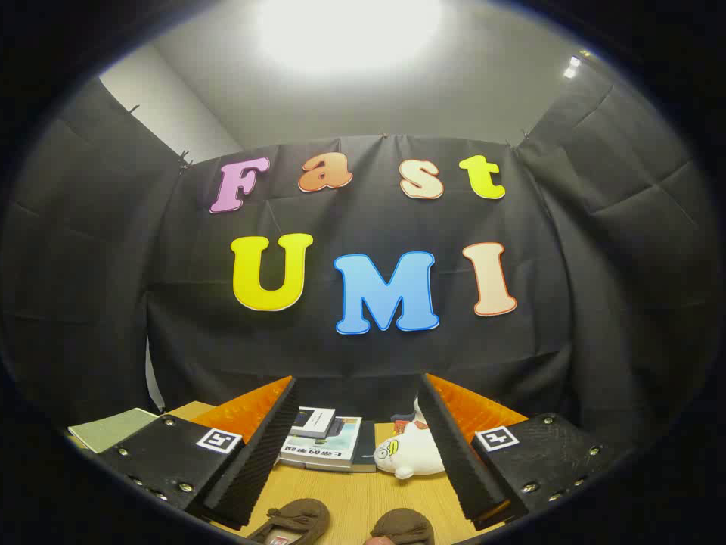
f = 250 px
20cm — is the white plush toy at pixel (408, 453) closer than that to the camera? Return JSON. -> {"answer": false}
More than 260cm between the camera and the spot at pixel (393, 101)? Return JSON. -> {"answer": false}
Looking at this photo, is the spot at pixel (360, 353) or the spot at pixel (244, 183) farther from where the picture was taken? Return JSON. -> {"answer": "spot at pixel (244, 183)"}
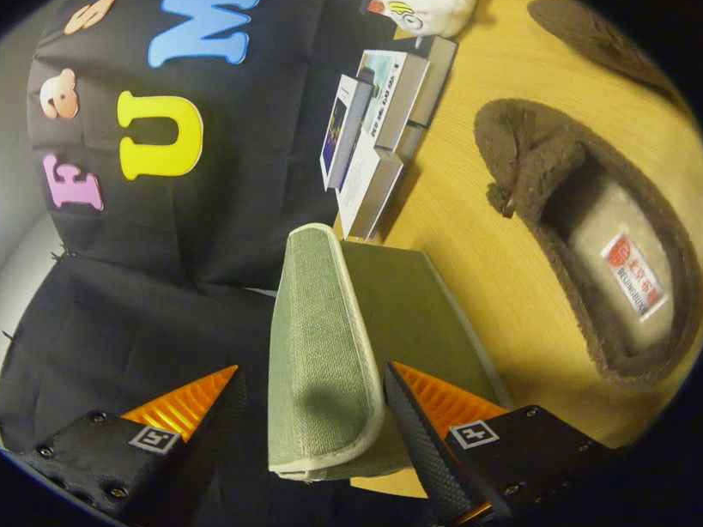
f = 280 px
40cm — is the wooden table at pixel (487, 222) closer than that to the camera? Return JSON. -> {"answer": true}
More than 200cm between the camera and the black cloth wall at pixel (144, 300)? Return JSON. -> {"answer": false}
